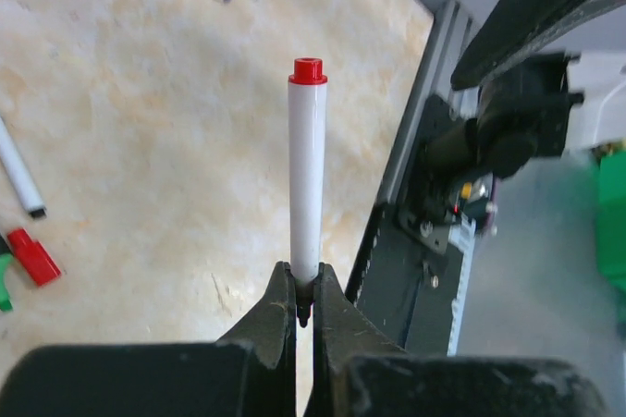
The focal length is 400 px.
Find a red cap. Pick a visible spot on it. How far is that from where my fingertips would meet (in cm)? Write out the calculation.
Where the fingertips would meet: at (307, 274), depth ~ 14.9 cm
Red cap: at (31, 256), depth ~ 21.5 cm
Ahead = object depth - fingertip depth = 21.5 - 14.9 = 6.6 cm
Right of the fingertips ~ -15.0 cm
Down from the fingertips ~ 0.0 cm
Total distance = sqrt(ahead**2 + right**2 + down**2) = sqrt(6.6**2 + (-15.0)**2 + 0.0**2) = 16.4 cm
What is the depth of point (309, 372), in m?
0.082
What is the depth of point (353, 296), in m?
0.343
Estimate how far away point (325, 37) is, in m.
0.413
